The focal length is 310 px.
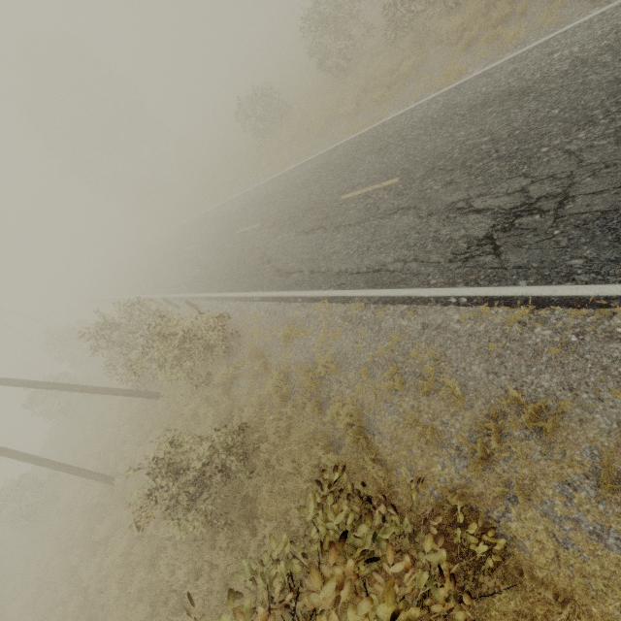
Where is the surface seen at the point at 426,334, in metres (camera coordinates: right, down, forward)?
(2.34, 0.48, 6.27)

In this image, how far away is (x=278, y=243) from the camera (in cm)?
1212

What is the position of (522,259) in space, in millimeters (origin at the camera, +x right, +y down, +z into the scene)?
(3737, -898, 5473)

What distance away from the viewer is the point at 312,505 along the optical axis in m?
3.62

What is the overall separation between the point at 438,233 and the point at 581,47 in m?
5.05

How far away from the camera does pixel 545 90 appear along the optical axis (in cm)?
682

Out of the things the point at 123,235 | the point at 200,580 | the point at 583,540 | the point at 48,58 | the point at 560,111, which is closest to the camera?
the point at 583,540

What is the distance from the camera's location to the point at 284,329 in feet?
29.1

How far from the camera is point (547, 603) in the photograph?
3.70m

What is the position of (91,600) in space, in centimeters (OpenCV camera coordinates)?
(-689, 912, 977)

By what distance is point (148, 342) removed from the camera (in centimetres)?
923

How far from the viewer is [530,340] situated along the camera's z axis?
498cm

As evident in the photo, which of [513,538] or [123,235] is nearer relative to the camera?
[513,538]

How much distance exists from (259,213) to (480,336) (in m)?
12.1

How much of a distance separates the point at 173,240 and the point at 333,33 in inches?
707

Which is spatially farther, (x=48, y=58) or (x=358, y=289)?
(x=48, y=58)

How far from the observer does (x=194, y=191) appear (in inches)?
1176

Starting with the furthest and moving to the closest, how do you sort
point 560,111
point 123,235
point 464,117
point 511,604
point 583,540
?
point 123,235
point 464,117
point 560,111
point 511,604
point 583,540

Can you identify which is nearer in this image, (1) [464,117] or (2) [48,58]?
(1) [464,117]

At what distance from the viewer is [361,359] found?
707 centimetres

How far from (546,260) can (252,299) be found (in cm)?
900
